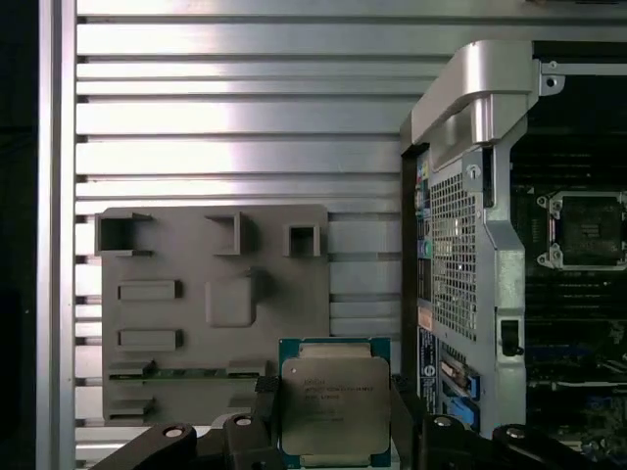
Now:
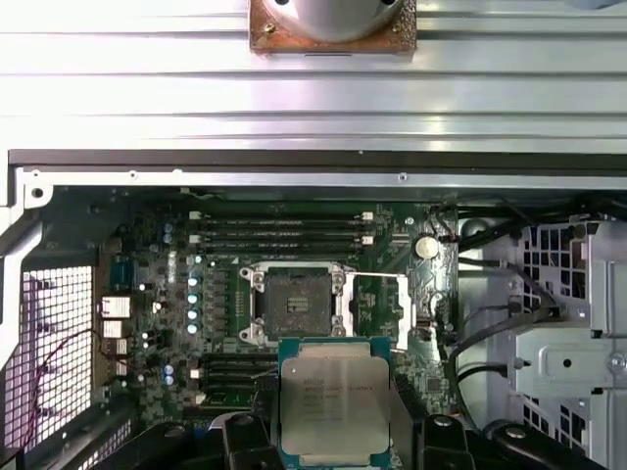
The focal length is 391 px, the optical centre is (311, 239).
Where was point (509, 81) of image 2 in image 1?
out of view
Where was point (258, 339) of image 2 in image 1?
[554, 262]
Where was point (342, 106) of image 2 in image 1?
hidden
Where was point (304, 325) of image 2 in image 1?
[596, 250]
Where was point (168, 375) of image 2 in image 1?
hidden
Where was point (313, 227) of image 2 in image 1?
[600, 160]
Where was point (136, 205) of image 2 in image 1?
hidden
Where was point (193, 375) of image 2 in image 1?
hidden
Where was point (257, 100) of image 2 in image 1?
hidden
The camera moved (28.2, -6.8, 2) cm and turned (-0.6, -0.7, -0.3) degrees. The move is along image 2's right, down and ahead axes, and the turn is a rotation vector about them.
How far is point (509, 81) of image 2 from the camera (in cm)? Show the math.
Match in image 1: out of view, so can't triangulate
Depth by eye ≈ 37.2 cm
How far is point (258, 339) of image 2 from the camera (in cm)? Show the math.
Match in image 1: (554, 262)
Lens distortion: small
Corrected for the turn = (554, 262) rotated by (0.6, 0.7, 0.3) degrees = (560, 259)
Parallax in x = 560 − 258 = 302 px
Pixels from centre = 560 − 311 = 249 px
Depth = (focal length × move right − pixels from centre × move ahead) / parallax = (391 × 28.2 − 249 × 2) / 302 = (11026.2 − 498) / 302 = 10528.2 / 302 = 34.9 cm
